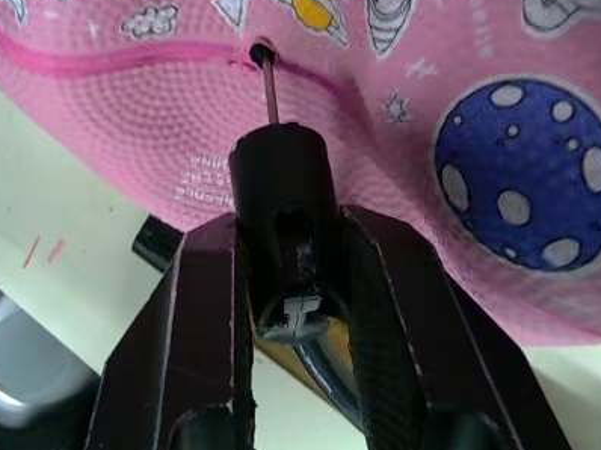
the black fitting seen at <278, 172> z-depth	9.5 centimeters.
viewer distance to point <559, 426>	6.4 centimeters.
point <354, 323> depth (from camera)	9.0 centimeters.
